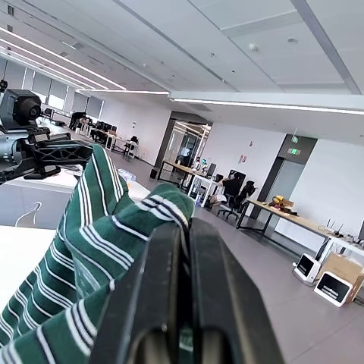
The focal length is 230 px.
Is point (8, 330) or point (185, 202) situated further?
point (8, 330)

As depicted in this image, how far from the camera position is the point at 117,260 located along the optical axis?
0.342 ft

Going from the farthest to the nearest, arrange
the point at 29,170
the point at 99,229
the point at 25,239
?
the point at 25,239, the point at 29,170, the point at 99,229

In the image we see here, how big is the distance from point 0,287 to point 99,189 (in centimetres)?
51.4

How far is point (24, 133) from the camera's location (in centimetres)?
29.8

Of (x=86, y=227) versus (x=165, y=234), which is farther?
(x=86, y=227)

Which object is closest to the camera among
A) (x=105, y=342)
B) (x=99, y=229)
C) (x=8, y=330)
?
(x=105, y=342)

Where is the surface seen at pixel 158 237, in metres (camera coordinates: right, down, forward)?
(-0.008, 0.019, 0.079)

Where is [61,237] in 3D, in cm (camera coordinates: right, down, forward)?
(-6.8, 3.2, 13.2)

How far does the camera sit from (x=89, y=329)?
0.088 m

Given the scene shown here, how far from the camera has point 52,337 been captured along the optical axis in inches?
3.57

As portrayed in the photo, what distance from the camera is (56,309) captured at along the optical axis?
0.136m

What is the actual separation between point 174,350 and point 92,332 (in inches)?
2.03

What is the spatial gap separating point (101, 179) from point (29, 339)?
0.085 meters

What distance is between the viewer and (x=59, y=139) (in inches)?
12.04

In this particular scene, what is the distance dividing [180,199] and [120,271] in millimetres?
43

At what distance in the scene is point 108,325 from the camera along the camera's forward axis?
5.4 cm

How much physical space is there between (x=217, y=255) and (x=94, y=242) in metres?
0.068

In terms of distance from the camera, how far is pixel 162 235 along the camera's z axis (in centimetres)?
8.0

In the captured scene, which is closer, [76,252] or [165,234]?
[165,234]

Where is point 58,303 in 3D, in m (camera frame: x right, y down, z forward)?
(-0.073, 0.072, 0.136)

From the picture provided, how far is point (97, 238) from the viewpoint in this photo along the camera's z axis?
10.9cm

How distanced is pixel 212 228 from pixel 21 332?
0.505 ft
